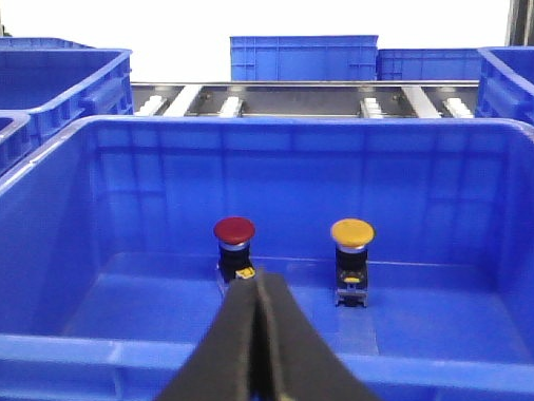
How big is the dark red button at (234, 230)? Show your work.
True span: about 3.8 cm
Edges: (213, 230), (254, 230)
Apparent span = 254 - 213 = 41 px
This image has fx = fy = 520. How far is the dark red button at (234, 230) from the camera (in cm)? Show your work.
Depth = focal length * true span / apparent span = 520 * 3.8 / 41 = 48.2 cm
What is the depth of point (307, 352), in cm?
8.1
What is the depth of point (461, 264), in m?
0.542
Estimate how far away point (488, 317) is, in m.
0.476
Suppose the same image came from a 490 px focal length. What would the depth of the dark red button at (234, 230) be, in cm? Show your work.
Depth = focal length * true span / apparent span = 490 * 3.8 / 41 = 45.4 cm
